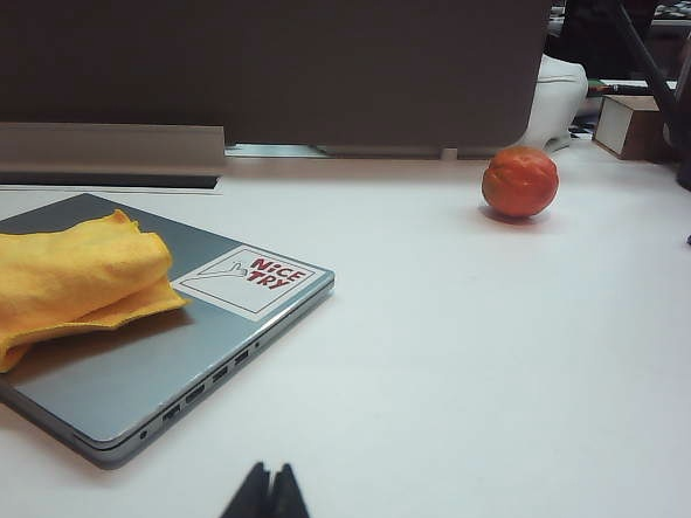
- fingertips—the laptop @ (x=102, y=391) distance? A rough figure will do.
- That's about 24 cm.
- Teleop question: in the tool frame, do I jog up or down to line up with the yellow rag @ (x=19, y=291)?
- The gripper should go down.
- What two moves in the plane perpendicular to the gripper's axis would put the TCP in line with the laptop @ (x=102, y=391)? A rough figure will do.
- It's 12 cm to the left and 13 cm down.
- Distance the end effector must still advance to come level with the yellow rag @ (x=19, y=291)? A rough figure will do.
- 21 cm ahead.
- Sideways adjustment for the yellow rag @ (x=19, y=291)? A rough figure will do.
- It's 18 cm to the left.
